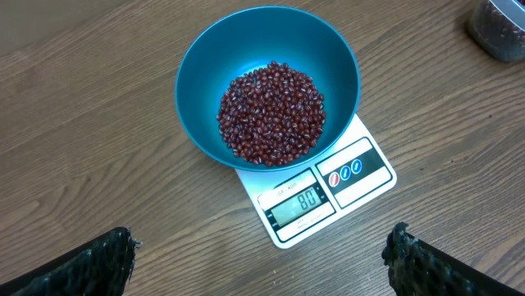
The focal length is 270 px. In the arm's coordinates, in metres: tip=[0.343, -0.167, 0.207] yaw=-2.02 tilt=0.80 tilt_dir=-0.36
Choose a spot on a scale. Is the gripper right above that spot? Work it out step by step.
Scale: at (303, 196)
Where the gripper would land: (278, 242)
Gap right in the image: about 0.028 m
Gap up in the image: about 0.047 m
Image right, in the arm's axes = (cos(yaw), sin(yaw)) = (cos(-2.02), sin(-2.02)) = (-0.434, -0.901)
Image up, in the arm's axes = (-sin(yaw), cos(yaw)) = (0.901, -0.434)
Move = gap right * image right + gap up * image up = 0.028 * (-0.434, -0.901) + 0.047 * (0.901, -0.434) = (0.030, -0.046) m
New position = tip + move = (0.343, -0.167) + (0.030, -0.046) = (0.373, -0.213) m
Length of the move = sqrt(0.030^2 + (-0.046)^2) = 0.055 m
Lined up (within 0.02 m)? 0.055 >= 0.02, so no
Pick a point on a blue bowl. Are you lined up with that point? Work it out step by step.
Blue bowl: at (265, 34)
Where the gripper would land: (278, 242)
Gap right in the image: about -0.010 m
Gap up in the image: about 0.212 m
Image right, in the arm's axes = (cos(yaw), sin(yaw)) = (cos(-2.02), sin(-2.02)) = (-0.434, -0.901)
Image up, in the arm's axes = (-sin(yaw), cos(yaw)) = (0.901, -0.434)
Move = gap right * image right + gap up * image up = -0.010 * (-0.434, -0.901) + 0.212 * (0.901, -0.434) = (0.195, -0.083) m
New position = tip + move = (0.343, -0.167) + (0.195, -0.083) = (0.538, -0.250) m
Length of the move = sqrt(0.195^2 + (-0.083)^2) = 0.212 m
Lined up (within 0.02 m)? 0.212 >= 0.02, so no
